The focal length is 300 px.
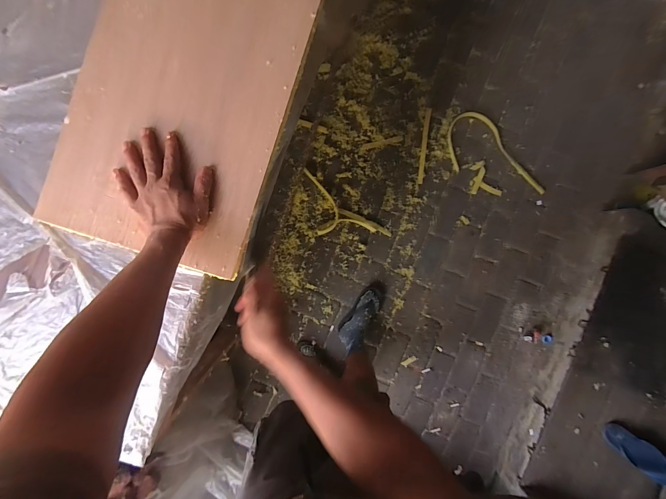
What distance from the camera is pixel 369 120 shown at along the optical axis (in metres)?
1.175

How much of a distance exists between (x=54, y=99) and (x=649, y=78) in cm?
187.3

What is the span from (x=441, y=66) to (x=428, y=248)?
696 mm

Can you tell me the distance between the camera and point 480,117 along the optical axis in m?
1.185

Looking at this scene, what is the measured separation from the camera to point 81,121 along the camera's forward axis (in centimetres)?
42.5

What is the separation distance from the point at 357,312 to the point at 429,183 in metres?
0.585

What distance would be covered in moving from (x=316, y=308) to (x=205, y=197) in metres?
0.855

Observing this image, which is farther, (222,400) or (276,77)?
(222,400)

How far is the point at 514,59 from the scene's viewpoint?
1.162 m

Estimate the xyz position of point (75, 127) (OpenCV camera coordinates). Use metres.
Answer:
(-0.366, -0.173, 0.424)

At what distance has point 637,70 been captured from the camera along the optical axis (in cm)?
120.7

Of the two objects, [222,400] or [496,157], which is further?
[496,157]

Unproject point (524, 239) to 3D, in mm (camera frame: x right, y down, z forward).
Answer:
(791, -42, 1232)

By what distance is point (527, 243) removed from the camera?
4.027ft

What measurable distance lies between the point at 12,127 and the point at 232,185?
0.341 metres

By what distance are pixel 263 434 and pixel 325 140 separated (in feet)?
3.263

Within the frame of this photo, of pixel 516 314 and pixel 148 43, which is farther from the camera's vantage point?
pixel 516 314

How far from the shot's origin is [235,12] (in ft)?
1.432

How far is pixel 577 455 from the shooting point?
3.501 ft

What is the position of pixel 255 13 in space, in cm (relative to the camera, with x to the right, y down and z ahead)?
(-11.3, -34.4, 43.5)

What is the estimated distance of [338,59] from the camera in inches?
44.61
